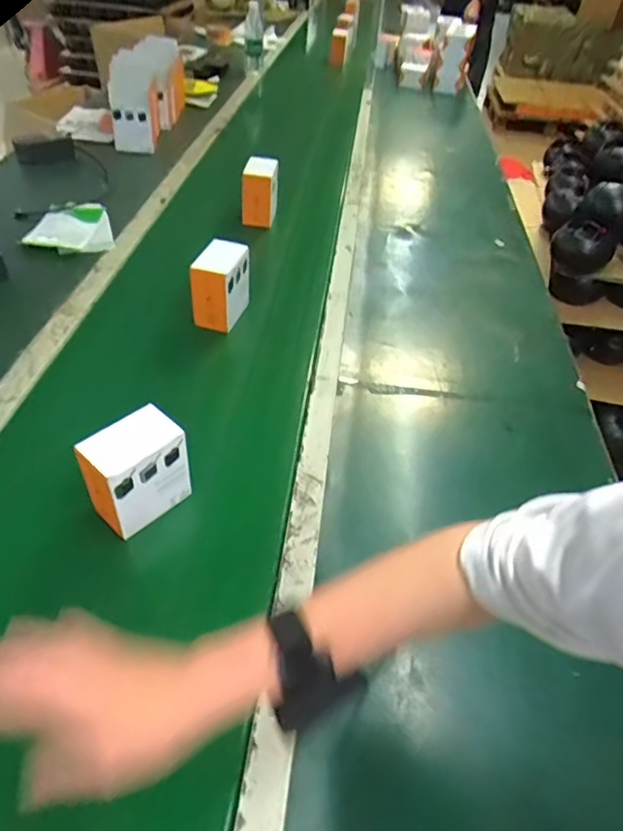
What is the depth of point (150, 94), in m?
1.388
